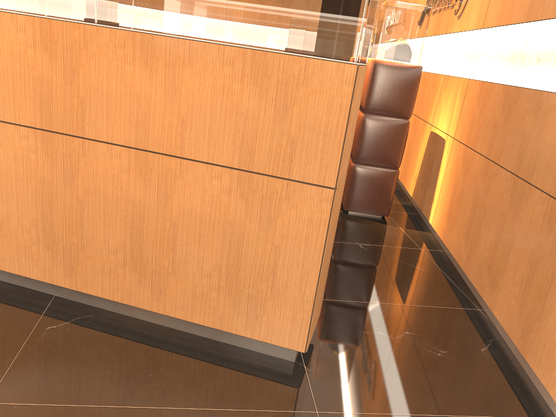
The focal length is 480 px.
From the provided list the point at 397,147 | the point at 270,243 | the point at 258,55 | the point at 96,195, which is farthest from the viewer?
the point at 397,147

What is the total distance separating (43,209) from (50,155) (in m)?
0.29

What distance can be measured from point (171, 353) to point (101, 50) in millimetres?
1447

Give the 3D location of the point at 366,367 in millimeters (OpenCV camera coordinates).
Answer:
(452, 811, 2451)

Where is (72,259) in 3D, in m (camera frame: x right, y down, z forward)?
(-1.07, 0.26, 2.51)

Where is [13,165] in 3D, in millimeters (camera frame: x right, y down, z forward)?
(-1338, -216, 2440)

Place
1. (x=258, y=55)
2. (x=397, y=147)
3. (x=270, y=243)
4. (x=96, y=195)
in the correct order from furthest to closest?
(x=397, y=147) → (x=96, y=195) → (x=270, y=243) → (x=258, y=55)

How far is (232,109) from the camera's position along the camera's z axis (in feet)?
6.81

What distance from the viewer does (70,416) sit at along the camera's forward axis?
1882 millimetres

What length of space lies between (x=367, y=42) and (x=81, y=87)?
4.32ft

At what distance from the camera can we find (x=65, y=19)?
2157 mm

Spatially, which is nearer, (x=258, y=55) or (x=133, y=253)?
(x=258, y=55)

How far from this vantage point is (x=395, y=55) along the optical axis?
4361 mm

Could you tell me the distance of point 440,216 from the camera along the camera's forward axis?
429 centimetres

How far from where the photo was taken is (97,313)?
2576 mm

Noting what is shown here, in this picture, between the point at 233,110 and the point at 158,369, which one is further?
the point at 158,369

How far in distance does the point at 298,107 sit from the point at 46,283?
68.4 inches

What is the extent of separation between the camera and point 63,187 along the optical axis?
2401mm

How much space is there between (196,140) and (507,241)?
6.57 ft

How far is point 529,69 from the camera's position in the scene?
302 centimetres

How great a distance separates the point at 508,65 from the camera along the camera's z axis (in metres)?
3.35

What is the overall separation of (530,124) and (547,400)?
1.54 m

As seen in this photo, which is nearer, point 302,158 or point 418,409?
point 302,158
